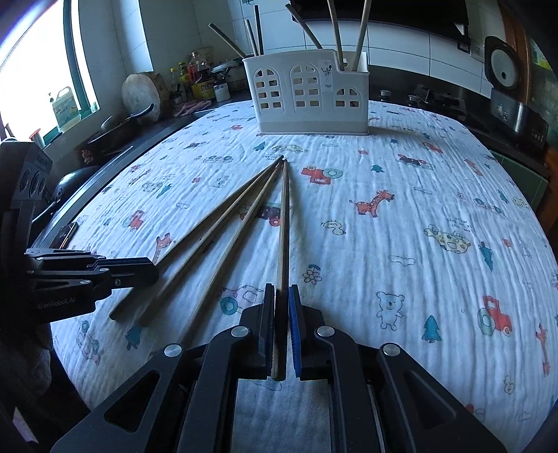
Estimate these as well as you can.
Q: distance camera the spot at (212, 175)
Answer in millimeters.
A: Roughly 264 mm
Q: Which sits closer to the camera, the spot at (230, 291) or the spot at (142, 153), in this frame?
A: The spot at (230, 291)
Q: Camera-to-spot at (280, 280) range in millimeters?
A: Roughly 134 mm
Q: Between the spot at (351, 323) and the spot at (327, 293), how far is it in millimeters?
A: Roughly 26 mm
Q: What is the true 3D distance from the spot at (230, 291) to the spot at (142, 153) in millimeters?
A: Roughly 710 mm
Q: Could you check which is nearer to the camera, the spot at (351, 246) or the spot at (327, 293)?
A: The spot at (327, 293)
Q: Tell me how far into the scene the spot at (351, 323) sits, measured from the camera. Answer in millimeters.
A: Roughly 116 mm
